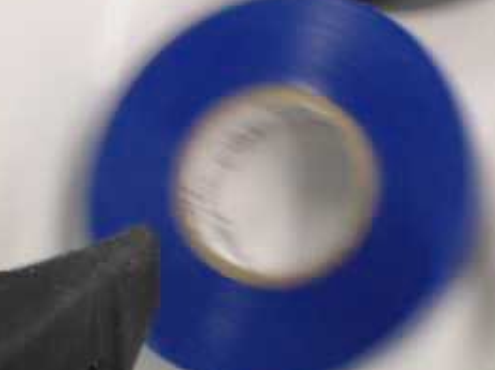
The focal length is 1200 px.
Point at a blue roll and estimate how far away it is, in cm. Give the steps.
Pixel: (231, 325)
Edge pixels: (197, 23), (369, 346)
Size in the image = sqrt((369 - 197)**2 + (346 - 23)**2) = 366 px
Physical size ~ 6.9 cm
Distance from the camera = focal length * physical size / size in the image = 1200 * 6.9 / 366 = 22.6 cm
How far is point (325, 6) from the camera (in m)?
0.22
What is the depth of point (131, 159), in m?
0.23
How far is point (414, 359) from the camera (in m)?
0.23
